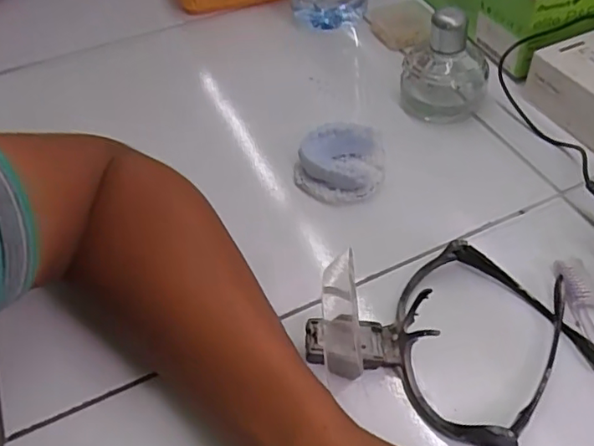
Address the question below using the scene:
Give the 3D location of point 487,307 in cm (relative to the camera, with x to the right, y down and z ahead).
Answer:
(12.6, 5.6, 37.0)

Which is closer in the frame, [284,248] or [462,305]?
[462,305]

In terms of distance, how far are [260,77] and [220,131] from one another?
6.20 inches

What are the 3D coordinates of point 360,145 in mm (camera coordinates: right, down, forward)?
(51, -63, 463)

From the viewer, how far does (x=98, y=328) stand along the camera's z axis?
36.3 centimetres

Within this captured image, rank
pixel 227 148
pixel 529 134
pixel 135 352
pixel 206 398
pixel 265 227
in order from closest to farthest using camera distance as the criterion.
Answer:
pixel 206 398, pixel 135 352, pixel 529 134, pixel 227 148, pixel 265 227

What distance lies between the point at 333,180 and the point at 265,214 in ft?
2.260

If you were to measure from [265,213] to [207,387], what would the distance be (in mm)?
806

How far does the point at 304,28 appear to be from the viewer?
621 mm

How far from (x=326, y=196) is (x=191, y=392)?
183mm

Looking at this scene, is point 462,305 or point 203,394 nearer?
point 203,394

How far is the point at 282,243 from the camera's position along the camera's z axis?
1172mm

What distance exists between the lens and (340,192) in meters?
0.436

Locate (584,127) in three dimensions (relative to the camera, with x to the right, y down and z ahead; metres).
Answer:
(0.255, -0.085, 0.491)

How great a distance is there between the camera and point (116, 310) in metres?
0.359

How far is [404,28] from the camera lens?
0.569m

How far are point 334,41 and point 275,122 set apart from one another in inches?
10.15

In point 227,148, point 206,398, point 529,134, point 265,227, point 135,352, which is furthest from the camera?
point 265,227

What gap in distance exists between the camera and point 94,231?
1.176 feet

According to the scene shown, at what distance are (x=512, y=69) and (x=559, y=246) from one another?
0.194 meters

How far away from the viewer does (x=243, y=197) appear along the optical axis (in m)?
1.077

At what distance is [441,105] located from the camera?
19.42 inches

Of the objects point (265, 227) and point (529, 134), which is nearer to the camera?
point (529, 134)
